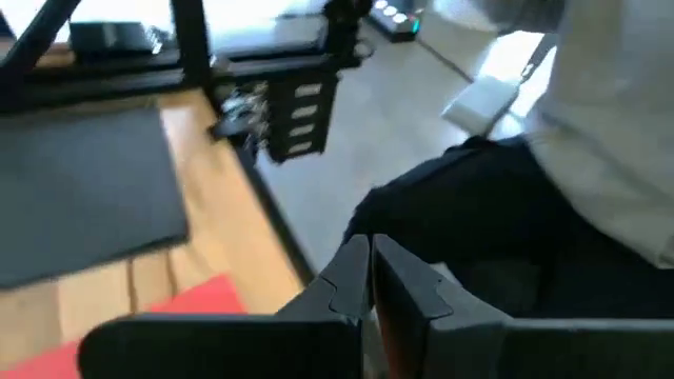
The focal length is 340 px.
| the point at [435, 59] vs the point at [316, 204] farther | the point at [435, 59] |
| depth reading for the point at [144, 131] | 43 centimeters |
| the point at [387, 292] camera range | 9 centimeters |
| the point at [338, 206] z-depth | 135 centimeters |
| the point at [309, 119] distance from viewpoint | 64 centimeters |
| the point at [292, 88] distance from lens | 58 centimeters |
